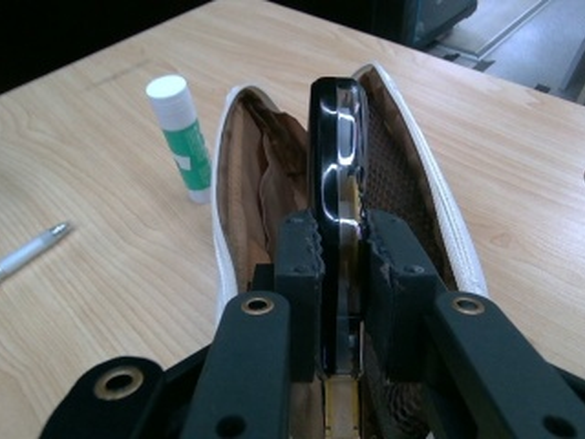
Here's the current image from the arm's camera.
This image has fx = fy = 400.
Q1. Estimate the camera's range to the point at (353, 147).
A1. 10.0 cm

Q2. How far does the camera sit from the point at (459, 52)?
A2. 167.4 cm

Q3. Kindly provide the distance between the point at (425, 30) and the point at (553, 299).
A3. 159.0 cm

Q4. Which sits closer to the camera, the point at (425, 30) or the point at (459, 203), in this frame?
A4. the point at (459, 203)

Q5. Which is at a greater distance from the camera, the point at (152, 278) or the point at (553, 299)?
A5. the point at (152, 278)

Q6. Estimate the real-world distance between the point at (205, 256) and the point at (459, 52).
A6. 176.2 cm

